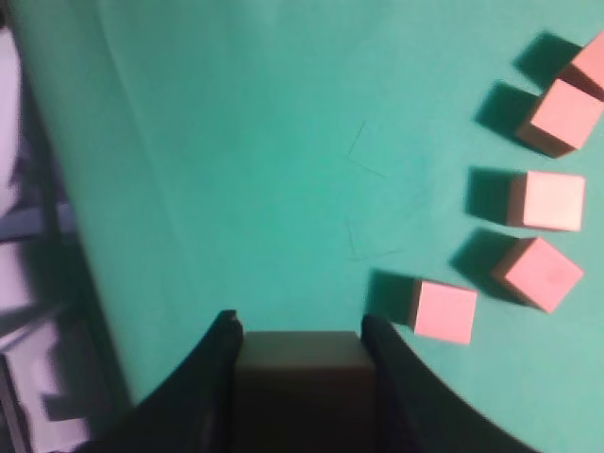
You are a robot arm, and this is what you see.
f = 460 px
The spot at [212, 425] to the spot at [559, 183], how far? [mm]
245 millimeters

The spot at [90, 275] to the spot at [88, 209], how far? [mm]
46 millimeters

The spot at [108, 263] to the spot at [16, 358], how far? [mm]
95 millimeters

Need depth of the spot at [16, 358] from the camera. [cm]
33.0 centimeters

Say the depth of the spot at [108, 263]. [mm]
324 millimeters

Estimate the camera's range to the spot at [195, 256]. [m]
0.316 meters

